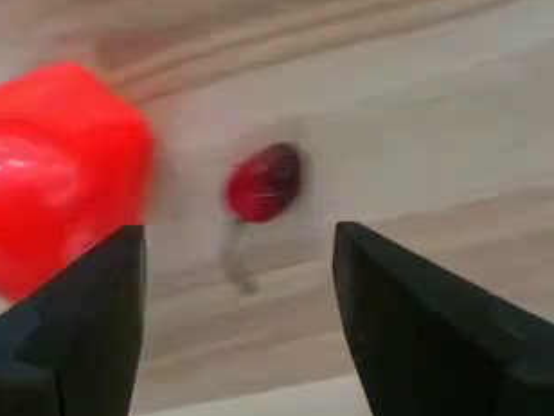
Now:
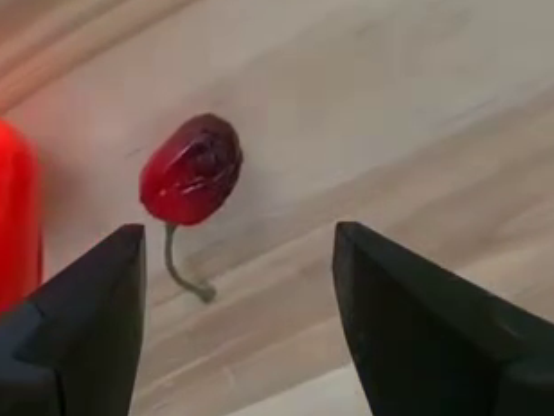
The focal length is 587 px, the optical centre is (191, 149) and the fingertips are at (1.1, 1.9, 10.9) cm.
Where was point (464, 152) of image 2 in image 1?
[484, 217]
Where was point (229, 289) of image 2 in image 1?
[268, 286]
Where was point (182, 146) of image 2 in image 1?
[262, 163]
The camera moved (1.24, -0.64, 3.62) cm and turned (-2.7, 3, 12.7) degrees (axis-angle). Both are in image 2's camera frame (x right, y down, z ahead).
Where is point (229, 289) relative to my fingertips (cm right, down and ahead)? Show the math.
Same point in image 1: (268, 286)
Lens distortion: small
Corrected for the turn = (268, 286) rotated by (2.7, -3, -12.7) degrees = (261, 240)
Parallax in y = 240 - 289 = -49 px
Pixels from centre = 240 - 149 = 91 px
Depth = (focal length × move down - pixels from centre × move ahead) / parallax = (587 × (-0.64) - 91 × 3.62) / (-49) = (-375.68 - 329.42) / (-49) = -705.1 / (-49) = 14.4 cm
Right of the camera = (x - centre x) × depth / focal length = (229 - 191) × 14.4 / 587 = 0.9 cm
Down from the camera = (y - centre y) × depth / focal length = (289 - 149) × 14.4 / 587 = 3.4 cm
Offset = (right, down, depth) - fingertips = (0.9, 3.4, 14.4) - (1.1, 1.9, 10.9) = (-0.2, 1.5, 3.5) cm
If I closed now, would that point be between the fingertips? no
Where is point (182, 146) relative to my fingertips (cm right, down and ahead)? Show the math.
Same point in image 1: (262, 163)
Lens distortion: small
Corrected for the turn = (262, 163) rotated by (2.7, -3, -12.7) degrees = (230, 123)
Parallax in x = 230 - 182 = 48 px
Pixels from centre = 230 - 191 = 39 px
Depth = (focal length × move right - pixels from centre × move ahead) / parallax = (587 × 1.24 - 39 × 3.62) / 48 = (727.88 - 141.18) / 48 = 586.7 / 48 = 12.2 cm
Right of the camera = (x - centre x) × depth / focal length = (182 - 191) × 12.2 / 587 = -0.2 cm
Down from the camera = (y - centre y) × depth / focal length = (146 - 149) × 12.2 / 587 = -0.1 cm
Offset = (right, down, depth) - fingertips = (-0.2, -0.1, 12.2) - (1.1, 1.9, 10.9) = (-1.3, -2.0, 1.3) cm
If I closed now, would that point be between the fingertips? no
